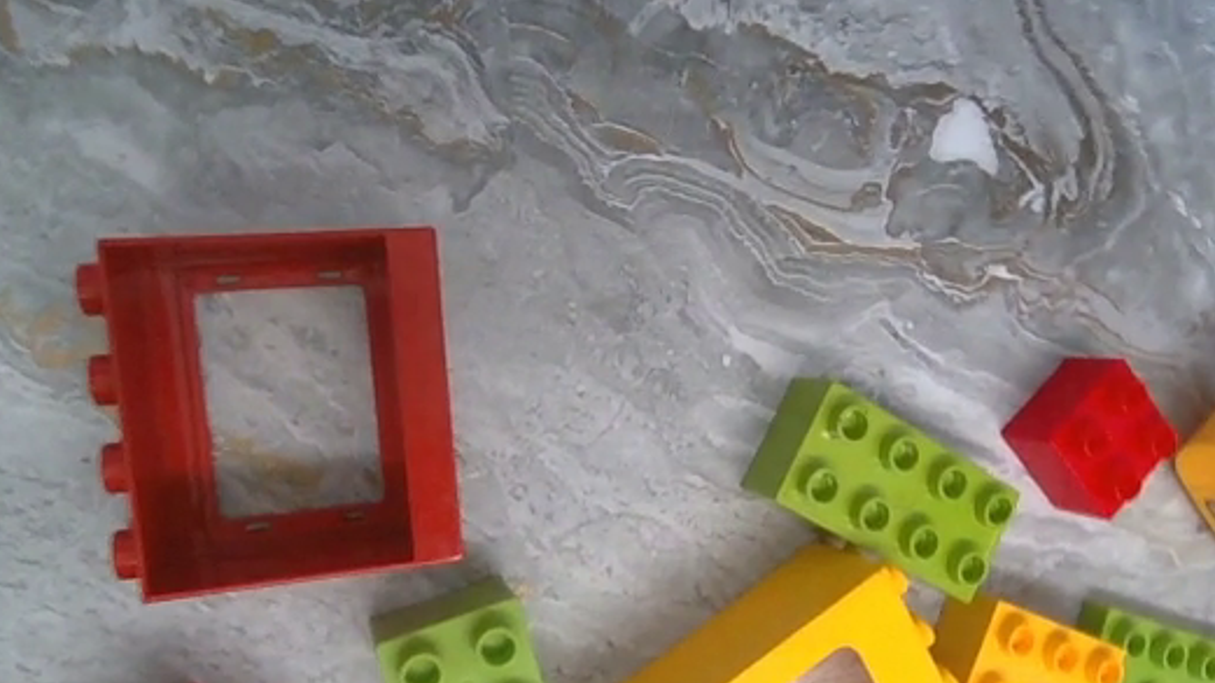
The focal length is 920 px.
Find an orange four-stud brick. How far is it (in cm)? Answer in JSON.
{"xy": [1029, 672], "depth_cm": 23.9}
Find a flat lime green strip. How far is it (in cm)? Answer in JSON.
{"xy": [1171, 672], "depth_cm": 26.6}
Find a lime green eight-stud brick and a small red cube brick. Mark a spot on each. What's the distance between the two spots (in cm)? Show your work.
Lime green eight-stud brick: at (885, 486), depth ≈ 22.0 cm
Small red cube brick: at (1090, 434), depth ≈ 23.8 cm
Gap in the image plane ≈ 6.0 cm
Depth gap = 23.8 − 22.0 = 1.8 cm
Total distance = √(gap in the image plane² + depth gap²) = √(6.0² + 1.8²) = 6.3 cm
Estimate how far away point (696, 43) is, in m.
0.21
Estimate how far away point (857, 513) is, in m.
0.22
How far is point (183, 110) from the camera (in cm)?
18.3
